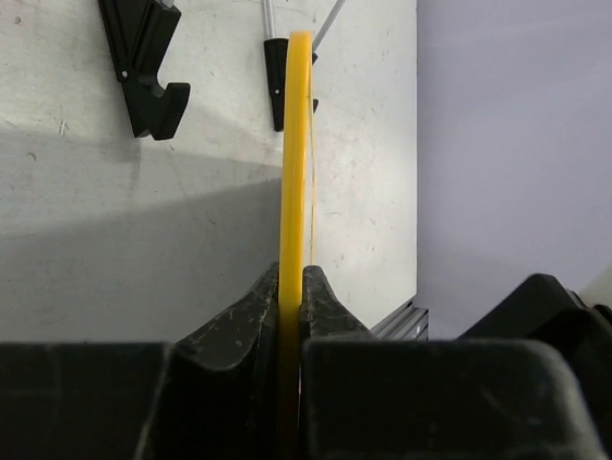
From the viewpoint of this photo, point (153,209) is 24.3 cm away.
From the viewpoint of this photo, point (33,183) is 18.4 cm away.
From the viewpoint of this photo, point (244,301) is 10.7 cm away.
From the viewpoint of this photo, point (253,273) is 33.1 cm away.
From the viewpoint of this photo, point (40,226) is 18.8 cm away.
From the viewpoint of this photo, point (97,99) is 20.9 cm away.
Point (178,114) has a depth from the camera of 21.5 cm.
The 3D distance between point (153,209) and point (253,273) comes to 10.9 cm.
